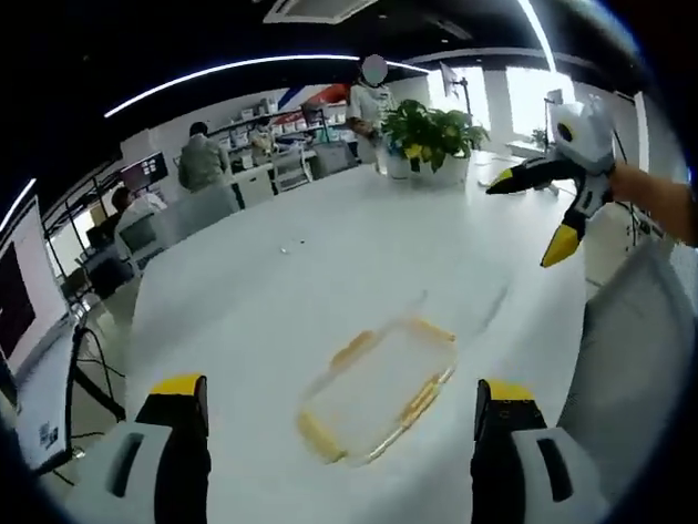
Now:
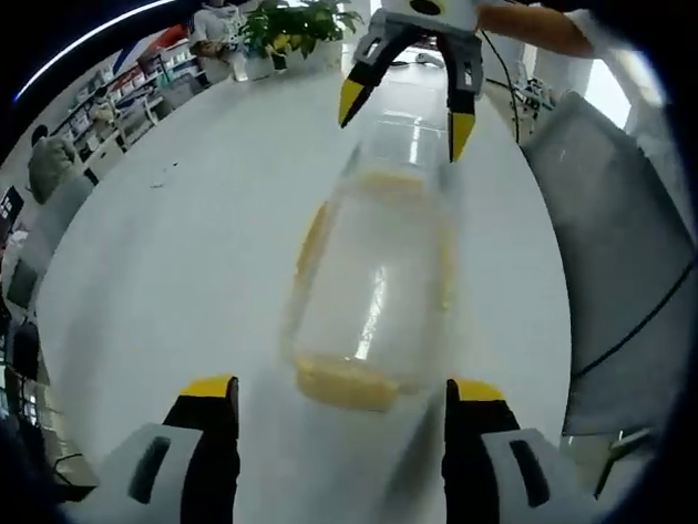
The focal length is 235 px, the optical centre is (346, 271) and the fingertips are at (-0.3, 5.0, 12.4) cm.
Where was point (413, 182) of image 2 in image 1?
[446, 335]
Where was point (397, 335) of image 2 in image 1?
[366, 428]
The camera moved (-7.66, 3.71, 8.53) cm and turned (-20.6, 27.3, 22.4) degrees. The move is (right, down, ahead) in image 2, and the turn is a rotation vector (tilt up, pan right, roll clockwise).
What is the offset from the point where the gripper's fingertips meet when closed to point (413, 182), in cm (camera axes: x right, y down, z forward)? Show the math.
Same point in image 1: (446, 335)
Lens distortion: too large to triangulate
Depth: about 23.3 cm
Right of the camera: about 7.3 cm
Down from the camera: about -9.6 cm
From the fingertips = (right, down, depth) - fingertips = (7.3, -9.6, 23.3) - (-0.3, 5.0, 12.4) = (7.6, -14.6, 10.9) cm
If I closed now, would that point be between the fingertips? no
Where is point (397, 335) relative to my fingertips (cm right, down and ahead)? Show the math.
Same point in image 1: (366, 428)
Lens distortion: too large to triangulate
Depth: about 15.7 cm
Right of the camera: about 3.6 cm
Down from the camera: about 4.4 cm
From the fingertips = (right, down, depth) - fingertips = (3.6, 4.4, 15.7) - (-0.3, 5.0, 12.4) = (3.9, -0.6, 3.3) cm
If I closed now, would that point be between the fingertips? no
